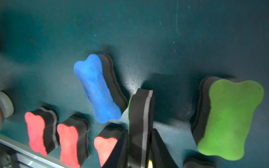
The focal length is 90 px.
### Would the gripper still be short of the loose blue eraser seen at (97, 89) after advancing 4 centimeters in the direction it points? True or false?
False.

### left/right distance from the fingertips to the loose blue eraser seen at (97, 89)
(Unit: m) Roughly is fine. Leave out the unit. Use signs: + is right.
-0.05

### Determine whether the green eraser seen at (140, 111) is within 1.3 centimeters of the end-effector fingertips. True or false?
False.

